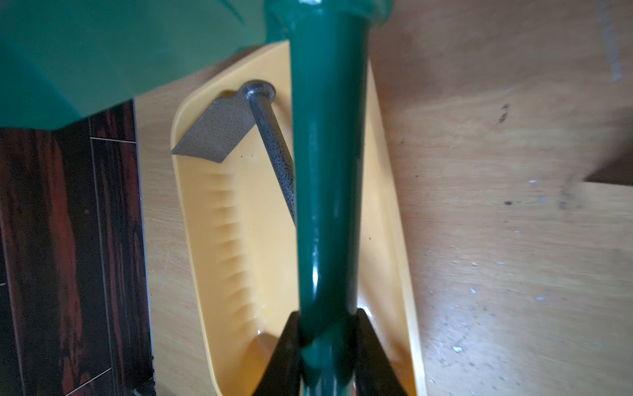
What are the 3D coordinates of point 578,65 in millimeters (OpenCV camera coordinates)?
(188, -89, 161)

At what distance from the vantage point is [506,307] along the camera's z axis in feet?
0.626

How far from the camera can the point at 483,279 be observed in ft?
0.643

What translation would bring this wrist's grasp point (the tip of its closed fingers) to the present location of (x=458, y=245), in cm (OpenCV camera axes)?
(12.5, -0.9, 10.7)

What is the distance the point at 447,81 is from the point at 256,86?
0.183 metres

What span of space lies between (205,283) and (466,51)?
34.3cm

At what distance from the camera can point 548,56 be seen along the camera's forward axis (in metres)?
0.167

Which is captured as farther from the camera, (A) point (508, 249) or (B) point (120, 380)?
(B) point (120, 380)

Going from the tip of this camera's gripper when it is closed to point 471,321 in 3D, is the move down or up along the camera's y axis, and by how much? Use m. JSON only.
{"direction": "down", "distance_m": 0.057}

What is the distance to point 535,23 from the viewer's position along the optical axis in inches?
6.65

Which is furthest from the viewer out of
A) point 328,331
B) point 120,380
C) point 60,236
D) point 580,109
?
point 120,380

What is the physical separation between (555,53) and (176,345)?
25.14 inches

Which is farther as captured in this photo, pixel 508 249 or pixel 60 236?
pixel 60 236

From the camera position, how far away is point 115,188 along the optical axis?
465 mm

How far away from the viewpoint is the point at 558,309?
0.578 feet

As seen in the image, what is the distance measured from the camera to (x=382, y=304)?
0.237 metres

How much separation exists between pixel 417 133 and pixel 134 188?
58.4 cm

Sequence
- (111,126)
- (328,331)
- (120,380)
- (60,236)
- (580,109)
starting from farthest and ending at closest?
(120,380)
(111,126)
(60,236)
(580,109)
(328,331)

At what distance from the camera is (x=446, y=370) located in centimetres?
21.6

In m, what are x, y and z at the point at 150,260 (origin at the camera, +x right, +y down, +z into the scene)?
(-0.342, 0.120, 0.442)

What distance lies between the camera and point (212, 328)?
0.850 ft

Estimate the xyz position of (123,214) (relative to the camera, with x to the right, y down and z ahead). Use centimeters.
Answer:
(-43.0, 3.8, 48.2)

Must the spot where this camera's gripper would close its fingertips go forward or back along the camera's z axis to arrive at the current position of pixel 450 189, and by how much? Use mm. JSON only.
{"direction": "forward", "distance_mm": 106}

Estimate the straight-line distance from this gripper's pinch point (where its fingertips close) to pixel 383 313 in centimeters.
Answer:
17.0

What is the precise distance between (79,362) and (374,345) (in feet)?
2.183

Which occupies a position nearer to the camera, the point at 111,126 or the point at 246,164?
the point at 246,164
